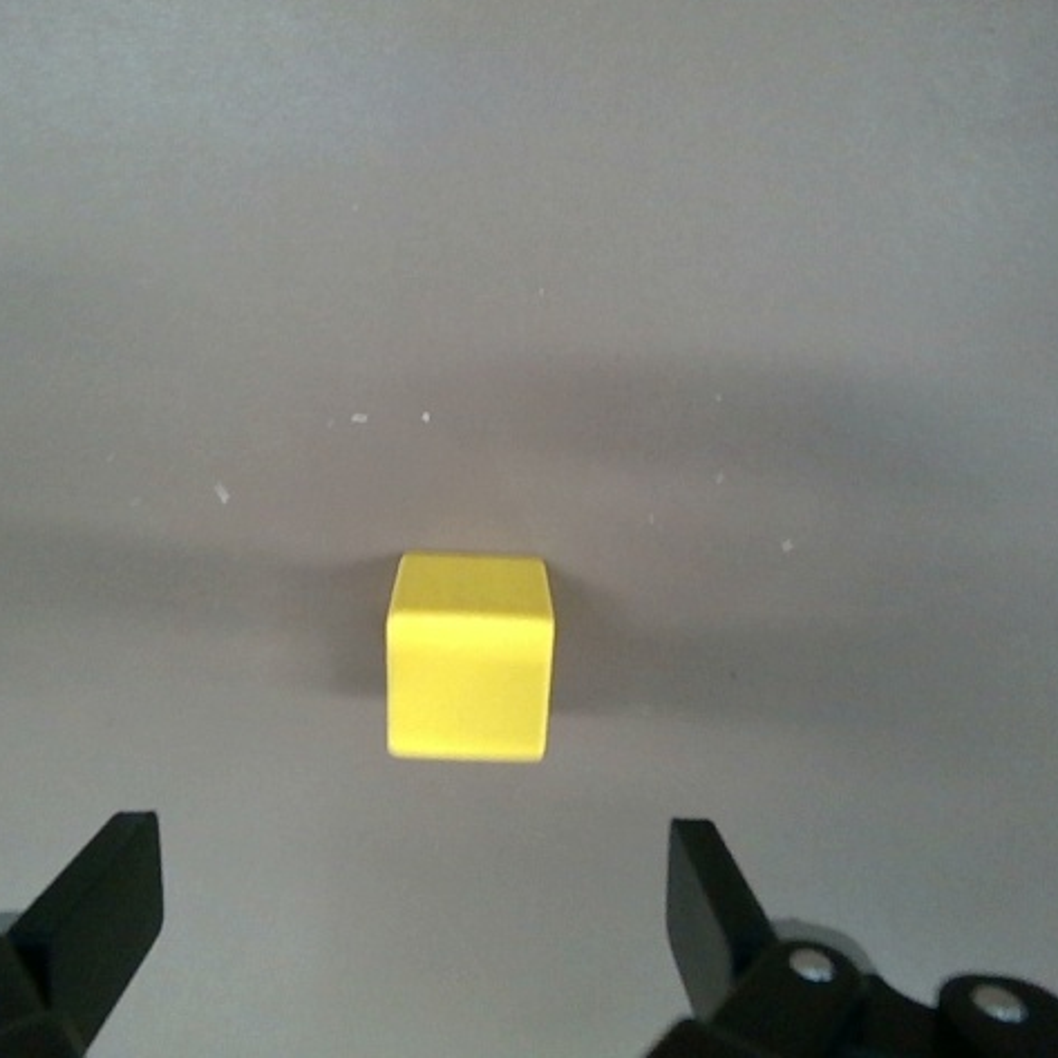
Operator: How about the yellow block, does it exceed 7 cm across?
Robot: No
